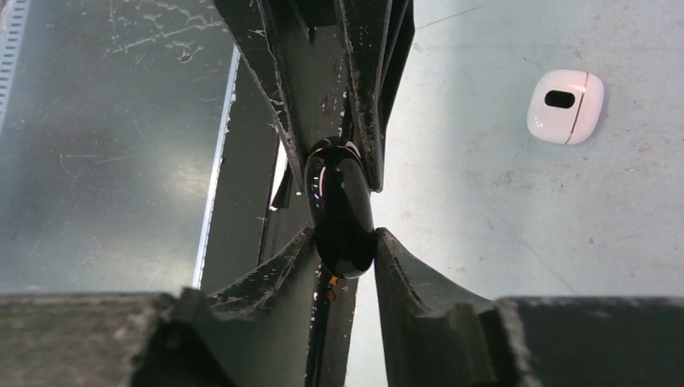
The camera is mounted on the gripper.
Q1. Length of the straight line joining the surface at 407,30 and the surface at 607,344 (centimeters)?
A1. Roughly 14.8 cm in a straight line.

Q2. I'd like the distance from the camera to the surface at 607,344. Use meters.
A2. It's 0.031 m away.

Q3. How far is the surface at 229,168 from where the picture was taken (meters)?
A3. About 0.338 m.

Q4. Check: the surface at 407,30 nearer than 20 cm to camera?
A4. Yes.

